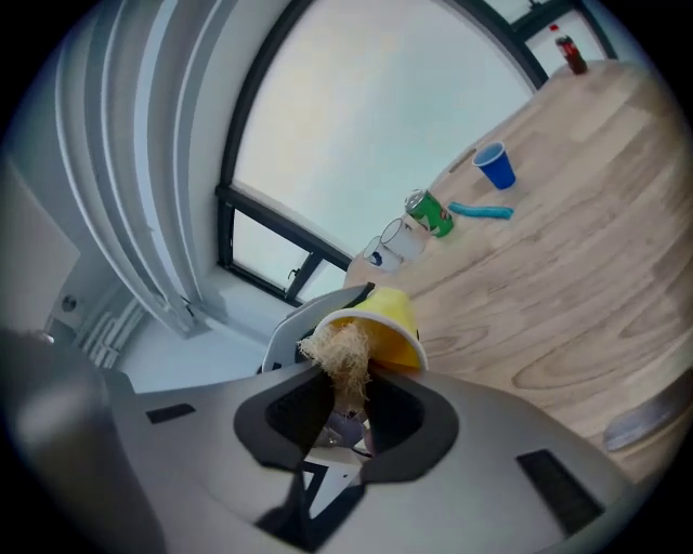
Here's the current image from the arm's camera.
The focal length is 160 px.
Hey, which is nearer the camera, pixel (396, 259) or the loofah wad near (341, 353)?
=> the loofah wad near (341, 353)
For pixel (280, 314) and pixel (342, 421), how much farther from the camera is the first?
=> 62 inches
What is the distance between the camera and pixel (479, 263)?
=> 9 inches
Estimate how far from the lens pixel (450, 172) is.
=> 17 inches
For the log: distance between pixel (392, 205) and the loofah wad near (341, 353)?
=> 39 inches
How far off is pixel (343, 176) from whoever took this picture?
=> 33 inches
